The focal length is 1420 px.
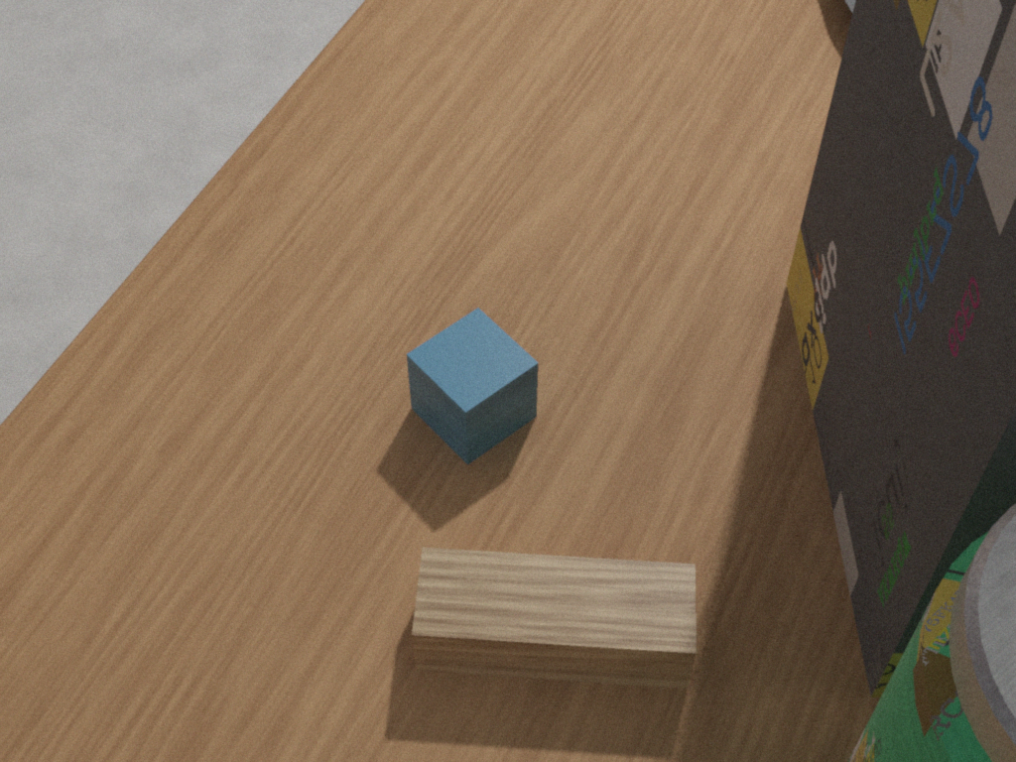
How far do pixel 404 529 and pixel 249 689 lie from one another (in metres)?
0.067

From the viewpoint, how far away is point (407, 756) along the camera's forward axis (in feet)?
1.283

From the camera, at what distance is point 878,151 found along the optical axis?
1.238 feet

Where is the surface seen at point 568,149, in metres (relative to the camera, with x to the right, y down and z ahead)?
(0.023, -0.087, 0.532)

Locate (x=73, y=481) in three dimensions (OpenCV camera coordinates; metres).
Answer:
(-0.136, 0.032, 0.444)

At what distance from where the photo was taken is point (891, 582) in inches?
14.85

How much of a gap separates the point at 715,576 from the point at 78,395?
0.700 ft

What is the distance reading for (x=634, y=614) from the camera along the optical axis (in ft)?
1.285

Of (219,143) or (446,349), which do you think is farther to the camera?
(219,143)

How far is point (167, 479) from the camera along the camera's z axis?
445 mm

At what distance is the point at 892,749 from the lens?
29.2cm

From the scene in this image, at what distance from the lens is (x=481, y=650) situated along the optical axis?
15.45 inches

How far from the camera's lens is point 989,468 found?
0.305 m

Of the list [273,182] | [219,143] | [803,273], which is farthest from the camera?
[219,143]

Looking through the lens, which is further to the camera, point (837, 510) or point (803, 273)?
point (803, 273)

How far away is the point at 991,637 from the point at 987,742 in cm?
1.9

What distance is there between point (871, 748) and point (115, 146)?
55.88 inches
